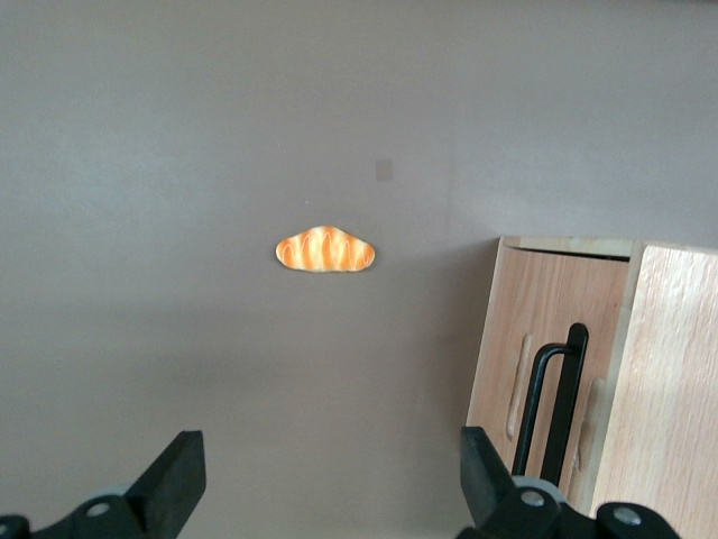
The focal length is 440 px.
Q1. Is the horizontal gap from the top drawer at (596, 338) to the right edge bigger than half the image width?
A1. no

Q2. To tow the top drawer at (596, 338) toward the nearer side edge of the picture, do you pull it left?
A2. no

